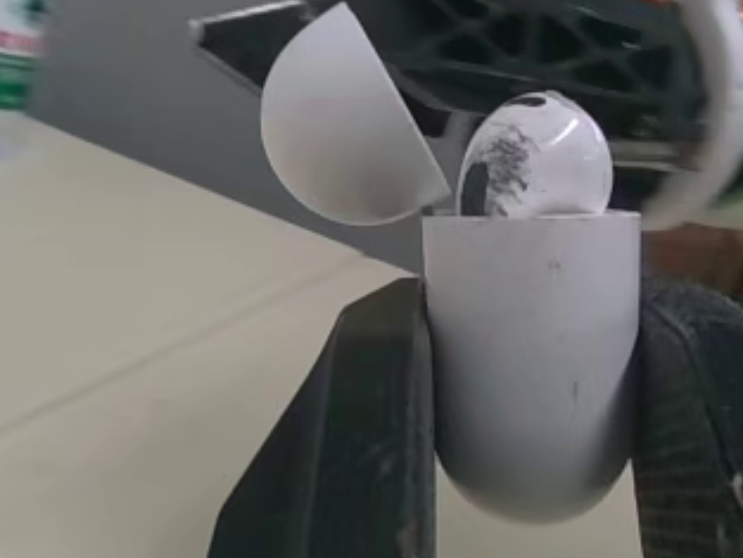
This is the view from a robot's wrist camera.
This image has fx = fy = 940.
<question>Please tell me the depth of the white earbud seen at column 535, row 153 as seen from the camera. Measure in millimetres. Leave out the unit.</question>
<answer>85</answer>
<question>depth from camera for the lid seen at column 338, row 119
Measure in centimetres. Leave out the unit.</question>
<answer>10</answer>
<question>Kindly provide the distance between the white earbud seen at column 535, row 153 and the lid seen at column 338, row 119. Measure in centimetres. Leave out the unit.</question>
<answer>3</answer>
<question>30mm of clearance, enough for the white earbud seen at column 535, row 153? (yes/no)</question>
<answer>yes</answer>
